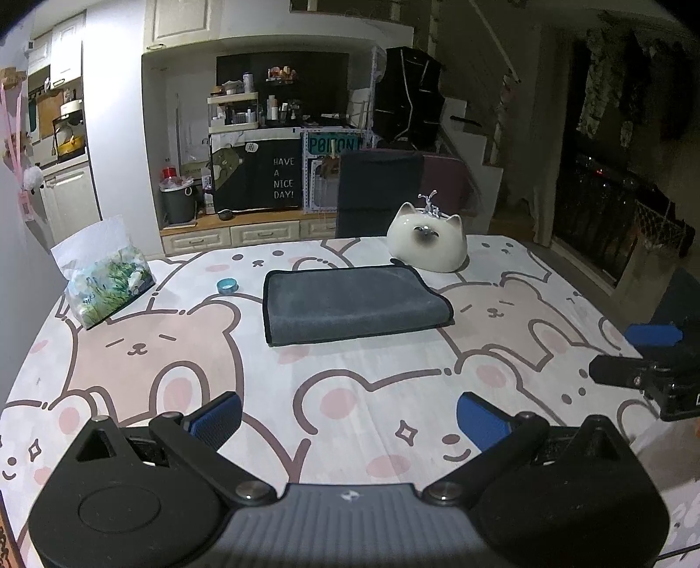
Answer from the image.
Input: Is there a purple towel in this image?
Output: no
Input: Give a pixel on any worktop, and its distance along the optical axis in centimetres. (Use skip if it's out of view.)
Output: column 350, row 385, 42.2 centimeters
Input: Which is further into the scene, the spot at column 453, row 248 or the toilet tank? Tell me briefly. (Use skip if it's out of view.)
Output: skip
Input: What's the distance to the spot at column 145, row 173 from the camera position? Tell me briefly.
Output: It's about 164.0 centimeters away.
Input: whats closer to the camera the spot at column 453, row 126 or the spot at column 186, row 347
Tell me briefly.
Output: The spot at column 186, row 347.
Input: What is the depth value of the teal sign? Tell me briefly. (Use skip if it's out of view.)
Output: Somewhere near 188.8 centimeters.
